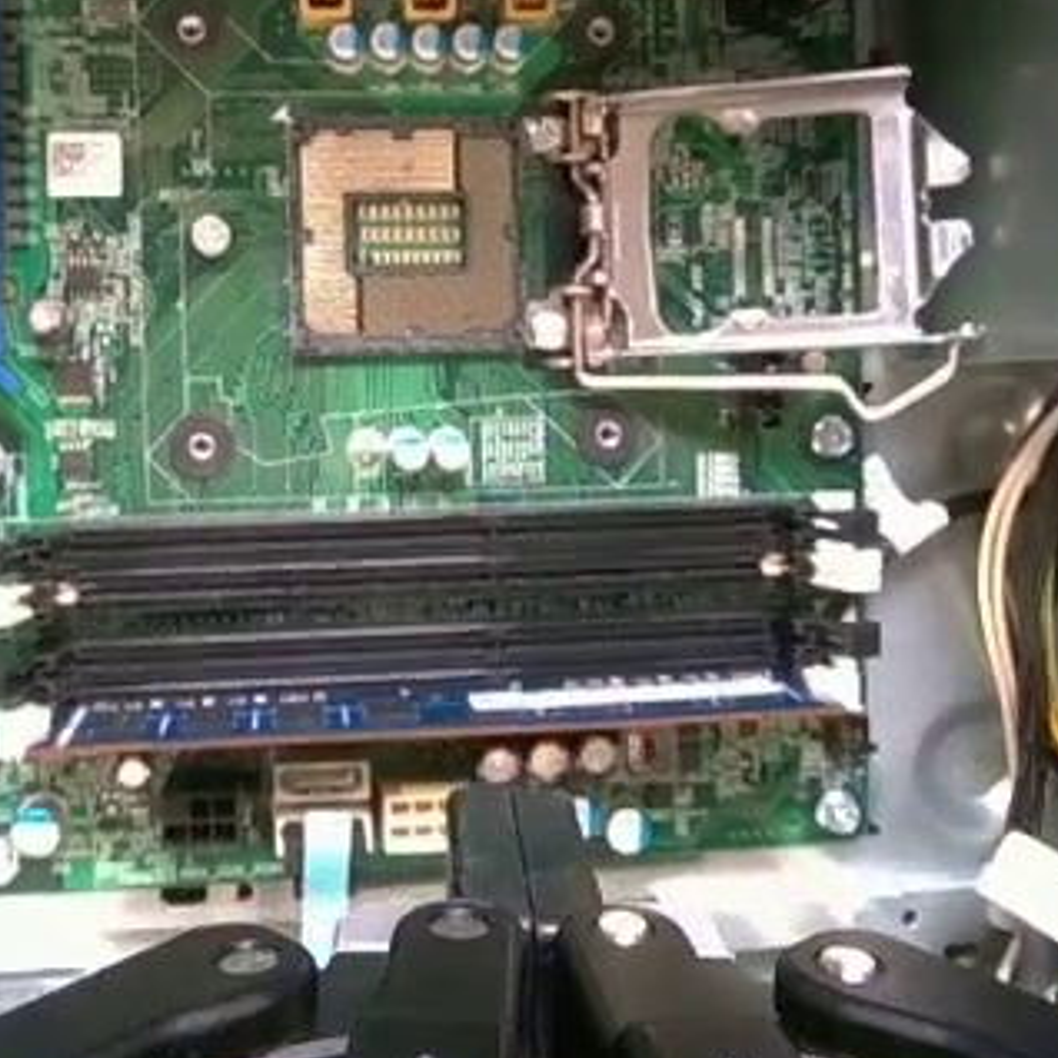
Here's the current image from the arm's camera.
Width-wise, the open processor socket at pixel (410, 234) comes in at 4.0 centimeters.
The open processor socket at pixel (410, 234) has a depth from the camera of 24.0 centimeters.
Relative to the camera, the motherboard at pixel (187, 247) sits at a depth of 23.7 centimeters.
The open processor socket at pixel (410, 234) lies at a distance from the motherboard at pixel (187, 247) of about 4.0 centimeters.
